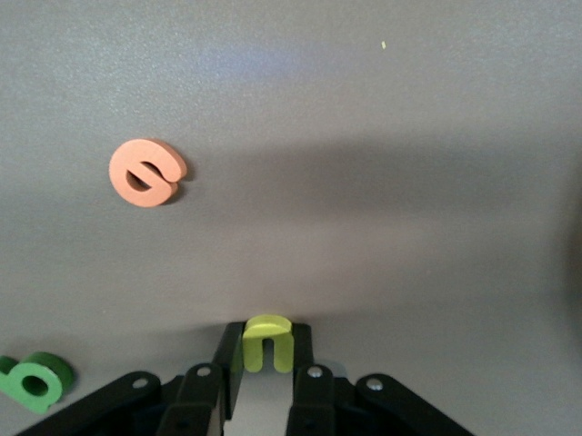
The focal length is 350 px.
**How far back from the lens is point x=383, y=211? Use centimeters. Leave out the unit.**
14.4

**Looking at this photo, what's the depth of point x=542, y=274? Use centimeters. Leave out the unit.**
15.1

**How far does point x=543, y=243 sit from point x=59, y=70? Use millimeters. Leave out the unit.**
205

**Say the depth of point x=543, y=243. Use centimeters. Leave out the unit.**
14.8

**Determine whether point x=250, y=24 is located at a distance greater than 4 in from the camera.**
yes

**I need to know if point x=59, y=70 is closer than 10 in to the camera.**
yes

